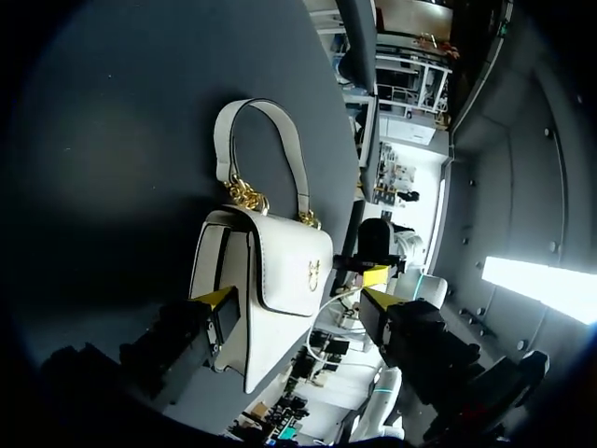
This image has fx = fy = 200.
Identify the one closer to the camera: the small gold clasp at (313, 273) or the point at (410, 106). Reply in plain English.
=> The small gold clasp at (313, 273) and the point at (410, 106) differ in depth, and the closer of them is the small gold clasp at (313, 273).
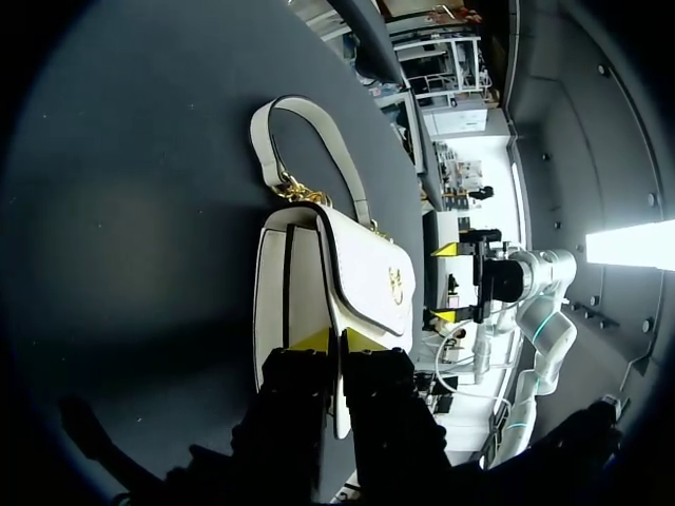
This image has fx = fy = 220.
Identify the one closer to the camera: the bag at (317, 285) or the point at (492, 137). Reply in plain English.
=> The bag at (317, 285) and the point at (492, 137) differ in depth, and the closer of them is the bag at (317, 285).
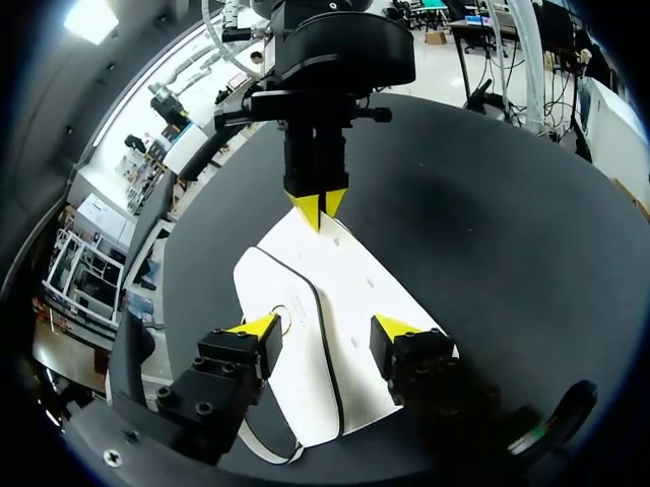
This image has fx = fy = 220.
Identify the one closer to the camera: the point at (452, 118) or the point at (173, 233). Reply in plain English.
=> The point at (452, 118) and the point at (173, 233) differ in depth, and the closer of them is the point at (452, 118).
